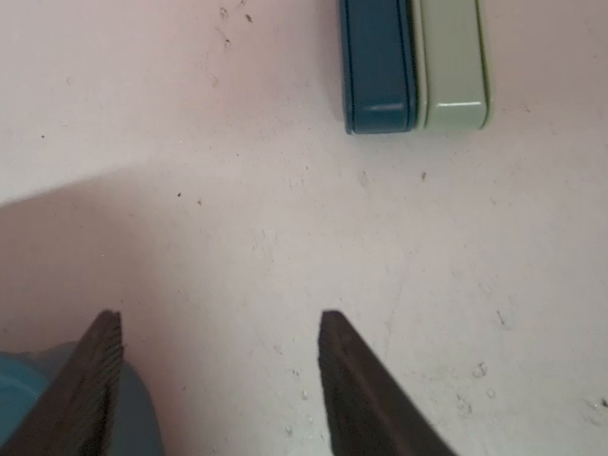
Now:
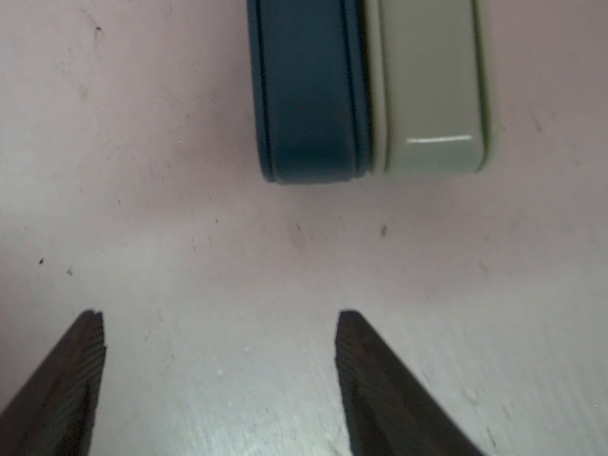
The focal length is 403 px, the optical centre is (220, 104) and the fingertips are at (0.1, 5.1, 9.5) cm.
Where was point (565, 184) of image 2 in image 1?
[545, 146]
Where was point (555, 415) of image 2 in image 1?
[543, 302]
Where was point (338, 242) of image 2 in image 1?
[392, 183]
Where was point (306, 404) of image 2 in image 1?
[368, 294]
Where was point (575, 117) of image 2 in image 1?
[550, 104]
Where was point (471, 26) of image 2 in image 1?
[477, 39]
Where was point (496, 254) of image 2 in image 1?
[501, 192]
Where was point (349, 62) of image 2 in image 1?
[403, 60]
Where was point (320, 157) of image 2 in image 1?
[384, 117]
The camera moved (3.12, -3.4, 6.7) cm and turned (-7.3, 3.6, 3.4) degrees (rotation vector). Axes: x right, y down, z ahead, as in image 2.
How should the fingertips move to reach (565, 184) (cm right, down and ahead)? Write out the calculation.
Same point in image 1: (545, 146)
Lens distortion: small
Without the rotation = (545, 146) rotated by (7.3, -3.6, -3.4) degrees = (505, 76)
Shift in y = 76 - 184 = -108 px
Pixels from centre = 76 - 104 = -28 px
Depth = (focal length * move down - pixels from centre * move ahead) / shift = (403 * (-3.4) - (-28) * 6.7) / (-108) = (-1370.2 - (-187.6)) / (-108) = -1182.6 / (-108) = 10.9 cm
Right of the camera: about 9.4 cm
Down from the camera: about 2.0 cm
Offset = (right, down, depth) - fingertips = (9.4, 2.0, 10.9) - (0.1, 5.1, 9.5) = (9.3, -3.1, 1.4) cm
Is that point where the fingertips would close? no
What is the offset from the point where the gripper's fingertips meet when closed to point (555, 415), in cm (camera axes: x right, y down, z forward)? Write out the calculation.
Same point in image 1: (543, 302)
Lens distortion: small
Without the rotation = (543, 302) rotated by (7.3, -3.6, -3.4) degrees = (498, 218)
Shift in y = 218 - 415 = -197 px
Pixels from centre = 218 - 104 = 114 px
Depth = (focal length * move down - pixels from centre * move ahead) / shift = (403 * (-3.4) - 114 * 6.7) / (-197) = (-1370.2 - 763.8) / (-197) = -2134 / (-197) = 10.8 cm
Right of the camera: about 9.0 cm
Down from the camera: about 7.8 cm
Offset = (right, down, depth) - fingertips = (9.0, 7.8, 10.8) - (0.1, 5.1, 9.5) = (8.9, 2.7, 1.3) cm
Is that point where the fingertips would close? no
